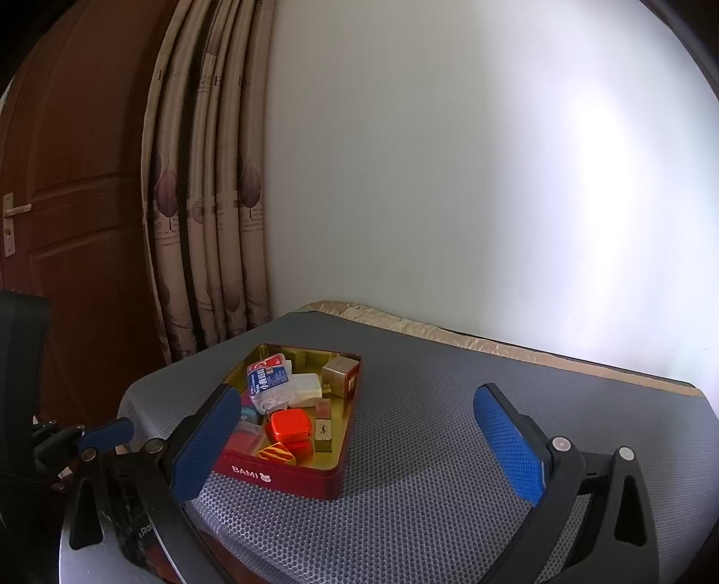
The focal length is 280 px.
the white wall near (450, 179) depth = 0.556 m
